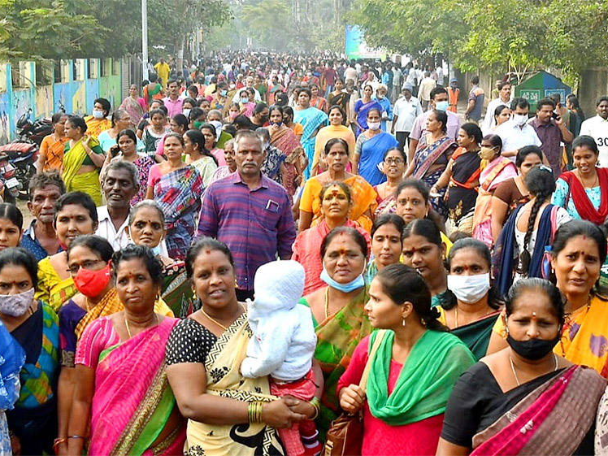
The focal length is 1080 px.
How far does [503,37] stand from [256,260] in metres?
14.6

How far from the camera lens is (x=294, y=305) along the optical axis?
4199 mm

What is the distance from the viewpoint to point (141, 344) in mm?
4342

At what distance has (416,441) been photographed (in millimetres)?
3897

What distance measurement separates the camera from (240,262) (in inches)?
284

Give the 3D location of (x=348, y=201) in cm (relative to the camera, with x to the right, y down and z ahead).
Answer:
(28, -17, 696)

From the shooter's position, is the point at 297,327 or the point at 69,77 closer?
the point at 297,327

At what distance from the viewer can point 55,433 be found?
15.1 ft

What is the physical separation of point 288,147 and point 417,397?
8429mm

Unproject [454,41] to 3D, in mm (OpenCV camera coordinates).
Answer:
(4097, -5058, 29391)

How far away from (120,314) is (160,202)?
11.8 feet

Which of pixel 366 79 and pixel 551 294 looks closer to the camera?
pixel 551 294

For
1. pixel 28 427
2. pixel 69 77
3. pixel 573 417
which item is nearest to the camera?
pixel 573 417

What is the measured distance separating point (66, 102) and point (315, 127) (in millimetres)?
18398

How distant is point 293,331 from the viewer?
4110 millimetres

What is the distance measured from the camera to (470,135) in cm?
957

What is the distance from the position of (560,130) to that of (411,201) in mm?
7130

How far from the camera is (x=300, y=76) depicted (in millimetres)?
37282

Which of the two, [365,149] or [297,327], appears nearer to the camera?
[297,327]

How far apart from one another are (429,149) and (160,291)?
5.55 metres

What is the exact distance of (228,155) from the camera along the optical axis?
9292 millimetres

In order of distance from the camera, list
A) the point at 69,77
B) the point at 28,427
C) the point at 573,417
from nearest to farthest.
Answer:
the point at 573,417
the point at 28,427
the point at 69,77

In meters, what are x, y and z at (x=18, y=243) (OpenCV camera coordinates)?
(-1.57, 0.08, 5.96)
